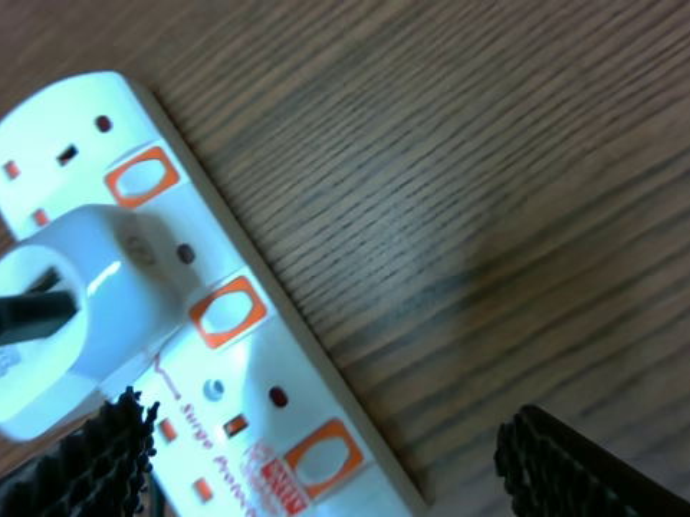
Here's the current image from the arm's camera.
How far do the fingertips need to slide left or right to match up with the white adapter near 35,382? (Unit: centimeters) left 8 centimeters
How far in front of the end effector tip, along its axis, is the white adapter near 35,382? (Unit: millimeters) 28 millimeters
